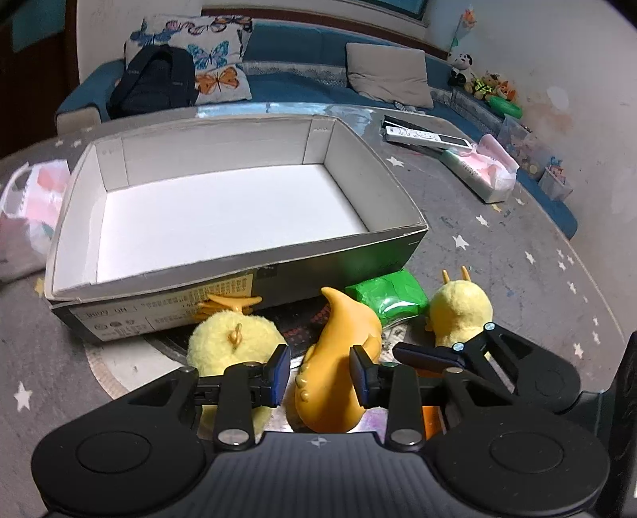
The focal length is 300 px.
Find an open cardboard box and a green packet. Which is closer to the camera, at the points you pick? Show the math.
Open cardboard box: pixel (238, 275), depth ≈ 16.4 cm
Green packet: pixel (386, 297), depth ≈ 23.3 cm
Comparison: 16.4 < 23.3
Answer: open cardboard box
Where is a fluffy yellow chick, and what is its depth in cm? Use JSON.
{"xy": [231, 346], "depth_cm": 15.5}
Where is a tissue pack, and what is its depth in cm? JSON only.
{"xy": [481, 173], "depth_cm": 40.4}
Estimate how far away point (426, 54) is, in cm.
166.3
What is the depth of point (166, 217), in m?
0.252
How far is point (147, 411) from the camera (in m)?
0.063
